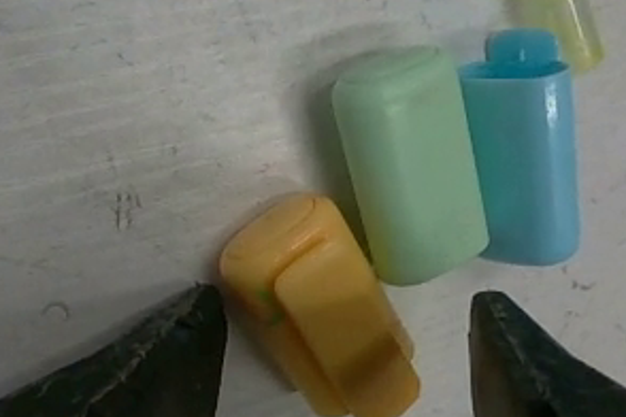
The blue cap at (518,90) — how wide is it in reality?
19 mm.

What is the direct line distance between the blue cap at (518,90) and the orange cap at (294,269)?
52 mm.

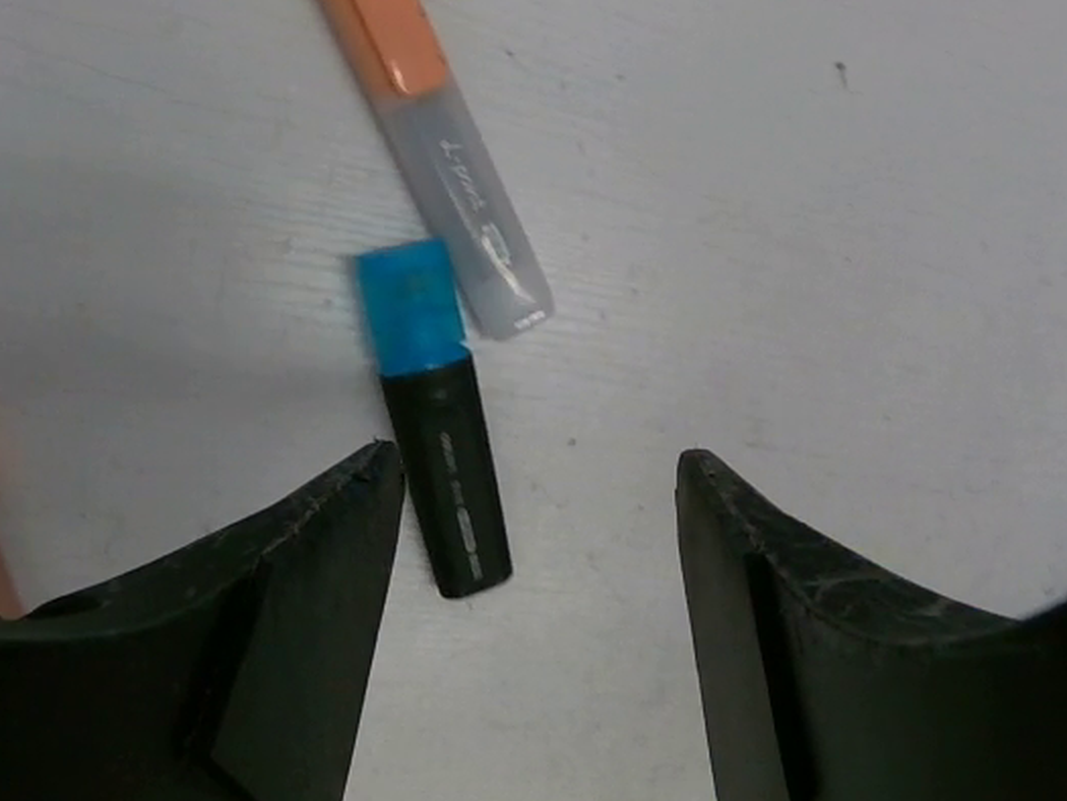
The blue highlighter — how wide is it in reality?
25 mm.

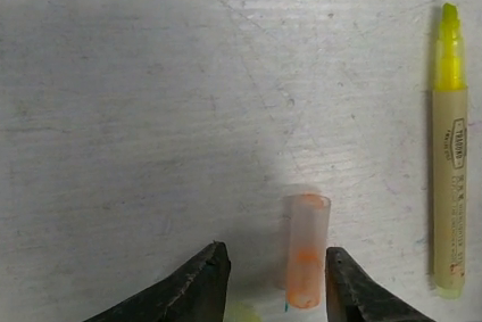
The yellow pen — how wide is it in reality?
11 mm.

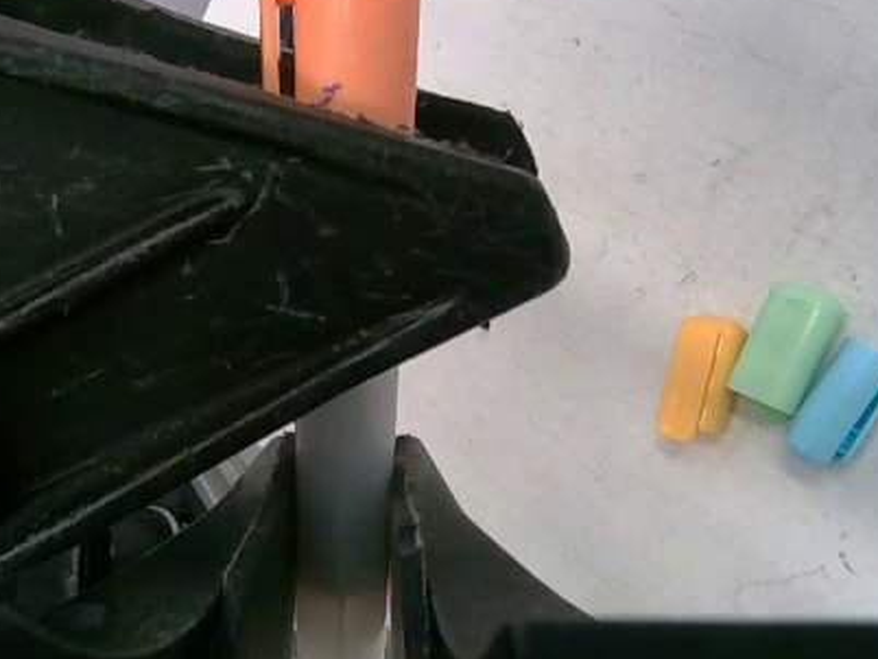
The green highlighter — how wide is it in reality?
23 mm.

